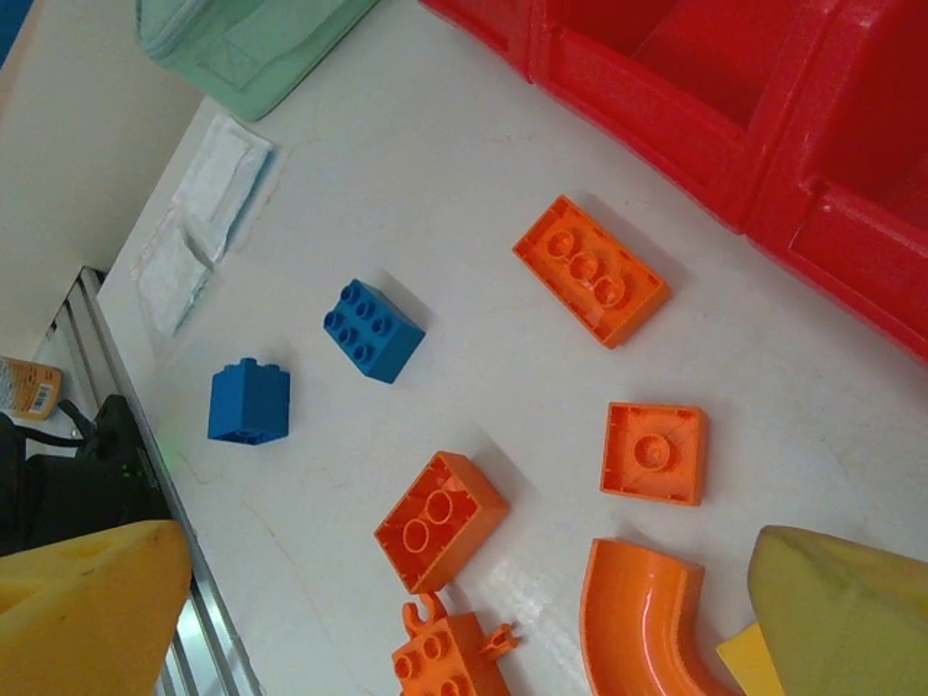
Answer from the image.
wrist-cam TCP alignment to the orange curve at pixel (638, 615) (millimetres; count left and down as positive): [-55, +85]
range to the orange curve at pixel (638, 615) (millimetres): 180
